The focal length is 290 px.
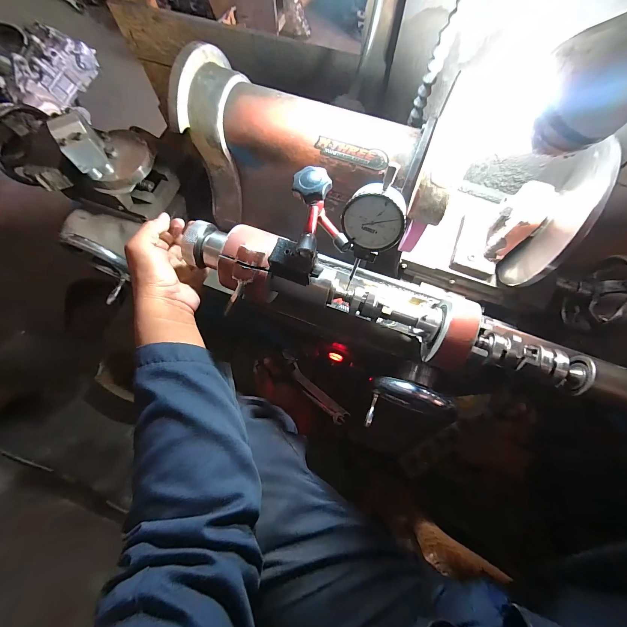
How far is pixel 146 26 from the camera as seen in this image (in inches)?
25.40

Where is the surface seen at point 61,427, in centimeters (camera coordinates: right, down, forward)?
(-88.3, 39.8, 102.6)

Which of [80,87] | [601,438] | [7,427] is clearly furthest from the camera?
[80,87]

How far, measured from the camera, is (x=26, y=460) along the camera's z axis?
955 mm

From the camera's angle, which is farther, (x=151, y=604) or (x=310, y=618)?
(x=310, y=618)

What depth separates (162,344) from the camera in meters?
0.31

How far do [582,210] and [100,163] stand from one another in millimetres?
619

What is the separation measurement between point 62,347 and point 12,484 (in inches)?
16.83

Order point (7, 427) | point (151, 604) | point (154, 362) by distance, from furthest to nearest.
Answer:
point (7, 427) → point (154, 362) → point (151, 604)

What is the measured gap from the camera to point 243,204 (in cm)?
52.1

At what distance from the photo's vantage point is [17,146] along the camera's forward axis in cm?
53.4

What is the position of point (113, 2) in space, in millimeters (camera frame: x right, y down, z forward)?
(-428, -667, 629)

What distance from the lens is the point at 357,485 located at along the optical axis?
803 mm

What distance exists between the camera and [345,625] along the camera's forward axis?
1.094ft

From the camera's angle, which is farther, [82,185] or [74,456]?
[74,456]

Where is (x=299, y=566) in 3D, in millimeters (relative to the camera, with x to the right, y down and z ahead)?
(-16, 287, 332)

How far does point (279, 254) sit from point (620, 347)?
5.352ft

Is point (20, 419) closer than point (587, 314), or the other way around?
point (587, 314)

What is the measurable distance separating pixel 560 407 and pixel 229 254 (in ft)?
1.98

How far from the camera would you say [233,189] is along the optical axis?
1.638ft

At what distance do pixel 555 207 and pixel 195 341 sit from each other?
0.45m

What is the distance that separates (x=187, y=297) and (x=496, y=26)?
0.57m

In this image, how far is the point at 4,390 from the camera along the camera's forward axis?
95.4cm
